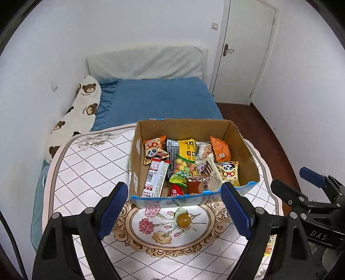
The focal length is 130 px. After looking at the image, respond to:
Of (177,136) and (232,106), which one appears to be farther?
(232,106)

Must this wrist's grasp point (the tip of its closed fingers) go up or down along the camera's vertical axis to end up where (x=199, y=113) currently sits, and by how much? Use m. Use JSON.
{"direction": "up", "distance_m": 0.298}

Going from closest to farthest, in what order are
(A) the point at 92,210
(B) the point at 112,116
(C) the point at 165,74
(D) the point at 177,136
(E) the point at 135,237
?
1. (A) the point at 92,210
2. (E) the point at 135,237
3. (D) the point at 177,136
4. (B) the point at 112,116
5. (C) the point at 165,74

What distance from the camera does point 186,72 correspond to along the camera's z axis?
1.457 m

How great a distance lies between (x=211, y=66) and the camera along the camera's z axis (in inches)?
56.19

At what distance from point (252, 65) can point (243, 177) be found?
5.843 feet

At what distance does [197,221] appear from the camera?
1.050ft

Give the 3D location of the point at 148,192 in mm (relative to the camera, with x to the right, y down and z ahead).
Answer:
(-67, 132, 344)

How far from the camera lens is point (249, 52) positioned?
47.00 inches

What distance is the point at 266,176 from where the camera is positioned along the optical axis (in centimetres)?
42.0

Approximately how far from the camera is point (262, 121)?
170.8 cm

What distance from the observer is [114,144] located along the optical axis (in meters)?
0.433

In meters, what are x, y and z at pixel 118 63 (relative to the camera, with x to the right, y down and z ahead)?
(-0.630, -0.943, 1.255)

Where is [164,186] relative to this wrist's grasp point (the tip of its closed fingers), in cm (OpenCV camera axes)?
(-2.3, 8.4, 23.3)

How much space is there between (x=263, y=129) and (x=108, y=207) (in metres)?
2.070

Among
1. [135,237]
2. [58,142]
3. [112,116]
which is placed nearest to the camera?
[135,237]

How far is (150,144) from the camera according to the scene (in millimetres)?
414

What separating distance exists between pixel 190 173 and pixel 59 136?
3.258 ft

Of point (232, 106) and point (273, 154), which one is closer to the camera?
point (273, 154)

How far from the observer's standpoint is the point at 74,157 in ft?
1.196

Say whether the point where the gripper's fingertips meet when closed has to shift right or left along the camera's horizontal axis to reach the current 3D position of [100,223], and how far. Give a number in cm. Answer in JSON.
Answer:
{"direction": "left", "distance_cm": 4.3}

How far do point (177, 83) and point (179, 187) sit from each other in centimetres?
133.2

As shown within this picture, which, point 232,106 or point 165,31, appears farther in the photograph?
point 232,106

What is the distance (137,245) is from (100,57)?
173.1cm

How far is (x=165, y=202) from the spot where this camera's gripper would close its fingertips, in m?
0.187

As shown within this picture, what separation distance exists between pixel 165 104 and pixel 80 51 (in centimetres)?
123.9

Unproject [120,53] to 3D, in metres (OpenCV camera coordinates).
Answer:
(-0.591, -1.041, 1.165)
